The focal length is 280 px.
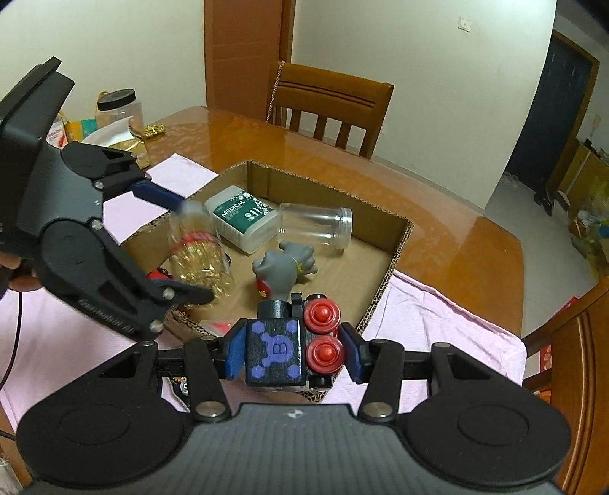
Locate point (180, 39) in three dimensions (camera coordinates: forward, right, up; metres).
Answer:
(1.043, -0.607, 1.162)

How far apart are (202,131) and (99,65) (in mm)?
860

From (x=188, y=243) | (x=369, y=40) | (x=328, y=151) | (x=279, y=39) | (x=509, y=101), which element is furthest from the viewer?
(x=279, y=39)

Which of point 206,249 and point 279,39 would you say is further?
point 279,39

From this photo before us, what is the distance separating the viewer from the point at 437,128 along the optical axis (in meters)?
1.62

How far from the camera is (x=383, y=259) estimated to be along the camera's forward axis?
1.191 ft

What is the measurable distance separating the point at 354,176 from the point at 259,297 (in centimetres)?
33.1

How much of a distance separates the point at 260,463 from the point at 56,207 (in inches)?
6.51

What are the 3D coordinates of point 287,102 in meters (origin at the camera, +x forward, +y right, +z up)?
(0.799, -0.027, 0.504)

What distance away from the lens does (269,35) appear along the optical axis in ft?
5.10

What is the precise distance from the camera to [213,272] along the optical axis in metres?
0.21

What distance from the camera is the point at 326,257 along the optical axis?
1.182 ft

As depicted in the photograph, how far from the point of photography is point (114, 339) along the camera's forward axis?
0.27 meters

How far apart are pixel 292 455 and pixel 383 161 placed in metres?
2.26

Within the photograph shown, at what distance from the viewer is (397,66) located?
1479 millimetres

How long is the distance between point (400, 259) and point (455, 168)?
1790 millimetres

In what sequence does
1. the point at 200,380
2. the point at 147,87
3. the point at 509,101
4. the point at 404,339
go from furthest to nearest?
the point at 509,101 > the point at 147,87 > the point at 404,339 > the point at 200,380

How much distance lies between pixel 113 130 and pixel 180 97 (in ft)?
3.65

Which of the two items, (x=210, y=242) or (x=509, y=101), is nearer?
(x=210, y=242)

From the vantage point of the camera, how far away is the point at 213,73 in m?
1.39

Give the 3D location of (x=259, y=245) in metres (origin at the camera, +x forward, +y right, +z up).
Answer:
(0.352, -0.046, 0.021)

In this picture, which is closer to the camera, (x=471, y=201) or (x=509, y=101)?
(x=509, y=101)

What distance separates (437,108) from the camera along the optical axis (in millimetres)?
1522
